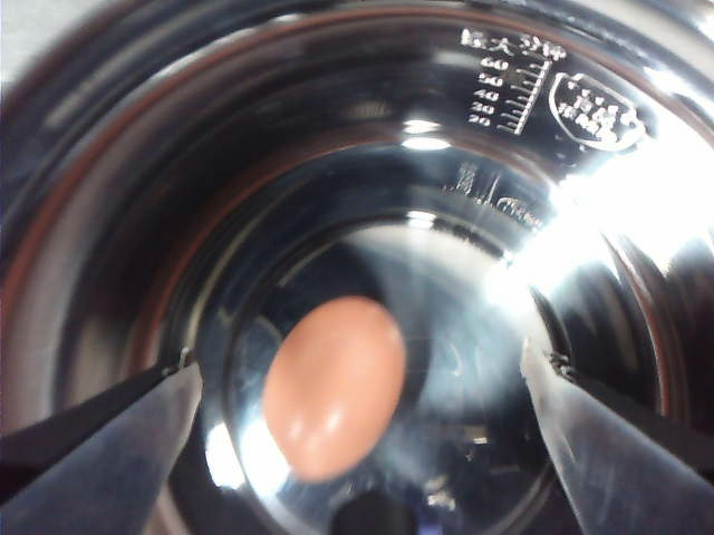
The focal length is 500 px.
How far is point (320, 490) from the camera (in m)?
0.196
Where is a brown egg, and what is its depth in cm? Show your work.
Position in the image: (336, 373)
Edge pixels: (292, 468), (375, 303)
Size in the image = sqrt((375 - 292)^2 + (468 - 303)^2) = 185 px
Physical size: about 5.5 cm
Depth = focal length * physical size / size in the image = 500 * 5.5 / 185 = 14.9 cm
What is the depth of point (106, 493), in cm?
9.3
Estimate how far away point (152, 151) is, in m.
0.151
